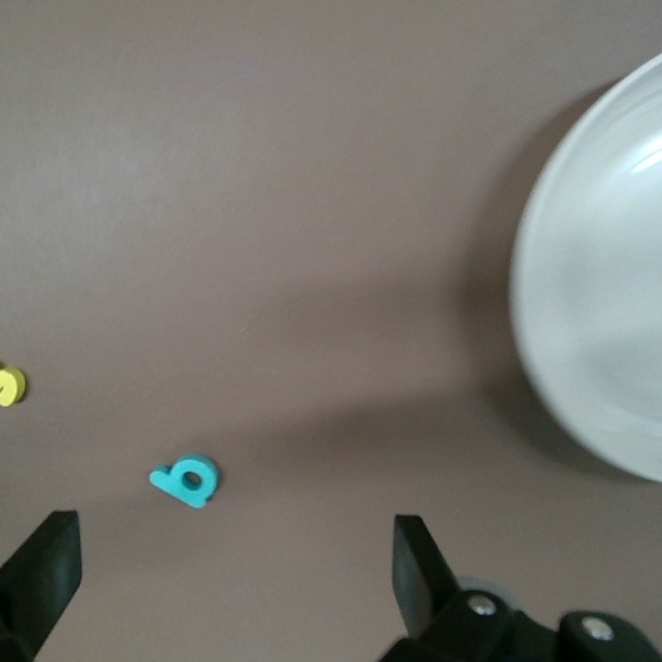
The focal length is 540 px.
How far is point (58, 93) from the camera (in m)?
0.25
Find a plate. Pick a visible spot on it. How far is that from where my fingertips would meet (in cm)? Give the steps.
Where the fingertips would meet: pixel (241, 527), depth ≈ 16.4 cm
Plate: pixel (614, 242), depth ≈ 24.4 cm
Ahead = object depth - fingertip depth = 24.4 - 16.4 = 8.0 cm
Right of the fingertips ≈ 16.7 cm
Down from the fingertips ≈ -10.2 cm
Total distance = sqrt(ahead^2 + right^2 + down^2) = sqrt(8.0^2 + 16.7^2 + (-10.2)^2) = 21.1 cm
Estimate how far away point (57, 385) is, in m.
0.28
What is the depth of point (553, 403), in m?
0.24
